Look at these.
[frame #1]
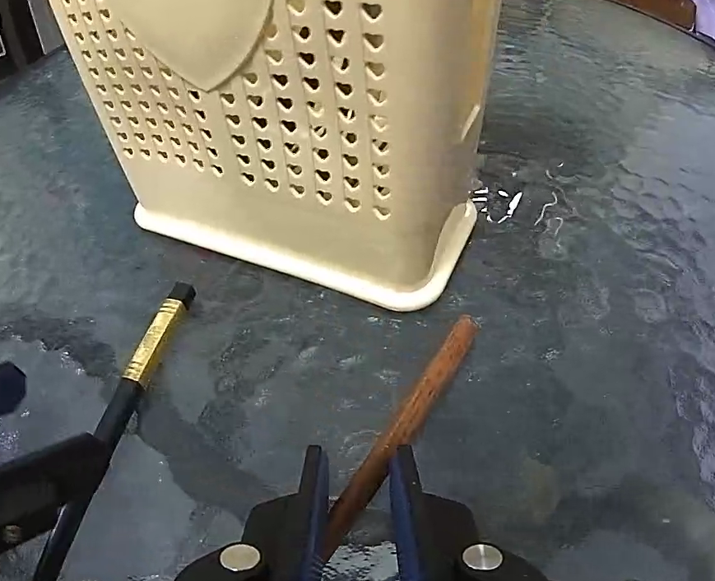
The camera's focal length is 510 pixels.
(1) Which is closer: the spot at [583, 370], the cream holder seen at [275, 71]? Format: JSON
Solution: {"estimate": "cream holder seen at [275, 71]"}
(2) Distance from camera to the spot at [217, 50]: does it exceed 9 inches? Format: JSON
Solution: {"estimate": false}
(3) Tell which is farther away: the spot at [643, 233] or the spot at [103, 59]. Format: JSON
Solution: {"estimate": "spot at [643, 233]"}
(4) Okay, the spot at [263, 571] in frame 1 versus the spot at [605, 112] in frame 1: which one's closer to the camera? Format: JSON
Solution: {"estimate": "spot at [263, 571] in frame 1"}
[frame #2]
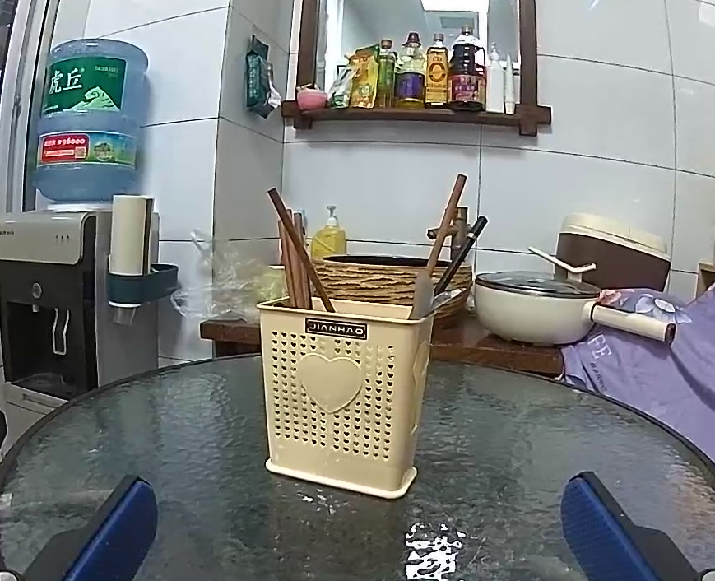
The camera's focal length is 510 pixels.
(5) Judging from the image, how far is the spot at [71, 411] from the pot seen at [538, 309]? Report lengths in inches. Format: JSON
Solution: {"estimate_in": 32.7}
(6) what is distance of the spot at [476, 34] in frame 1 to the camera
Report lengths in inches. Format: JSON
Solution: {"estimate_in": 4.2}
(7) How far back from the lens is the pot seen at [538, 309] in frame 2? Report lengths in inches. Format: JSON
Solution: {"estimate_in": 37.6}
